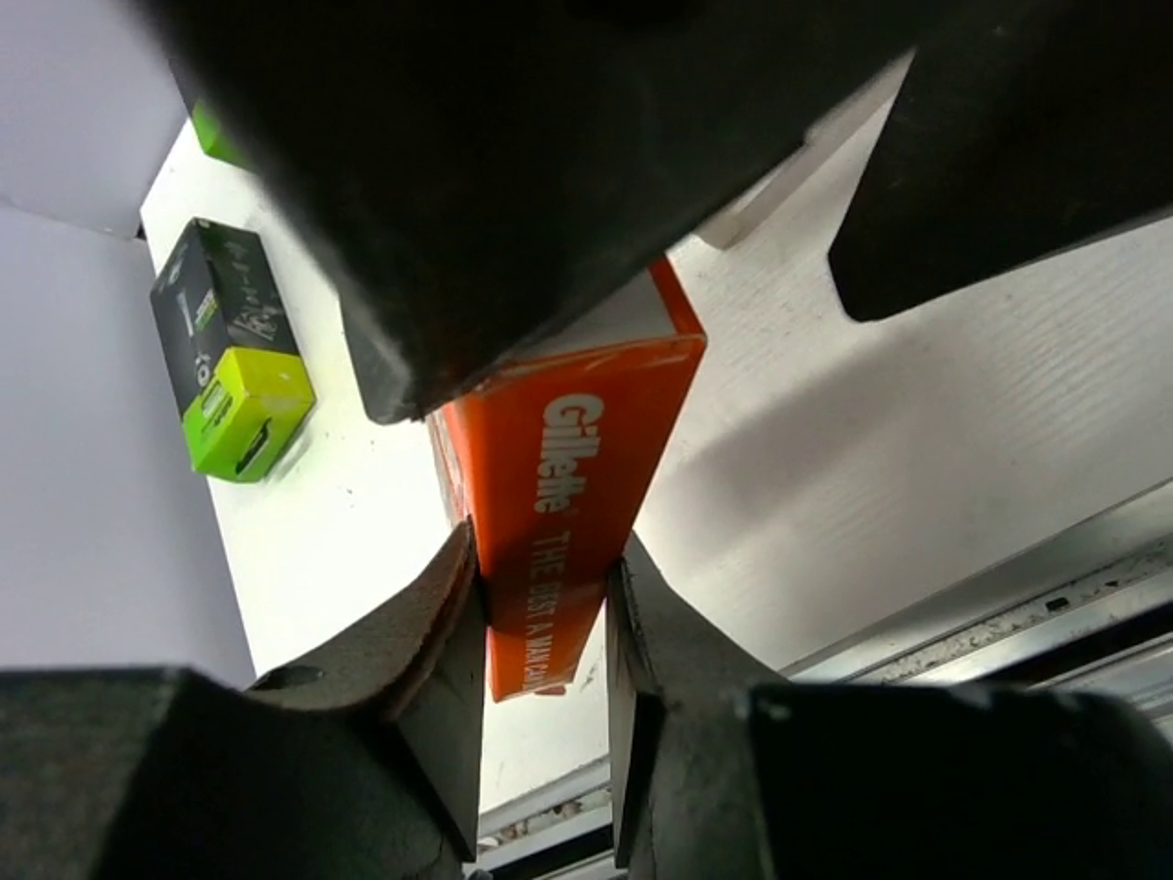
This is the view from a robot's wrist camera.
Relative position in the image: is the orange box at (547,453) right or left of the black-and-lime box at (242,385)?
right
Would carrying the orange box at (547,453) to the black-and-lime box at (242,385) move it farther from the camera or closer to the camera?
farther
